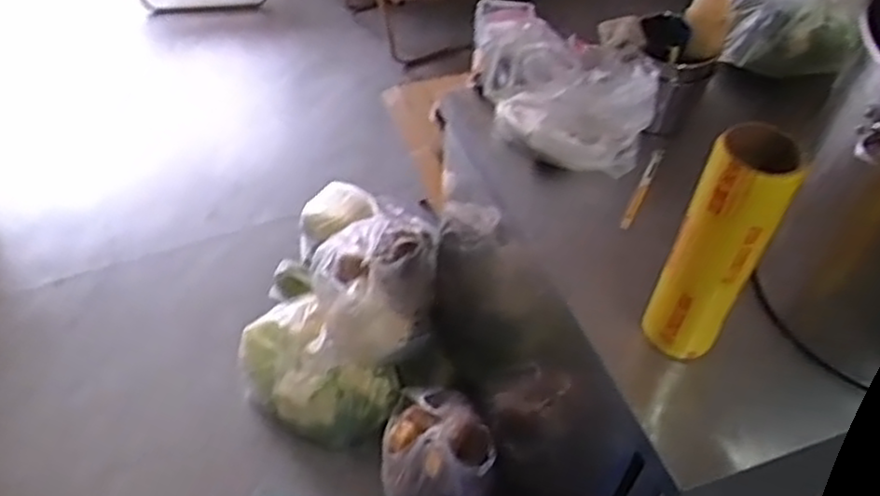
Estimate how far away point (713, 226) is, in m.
0.825
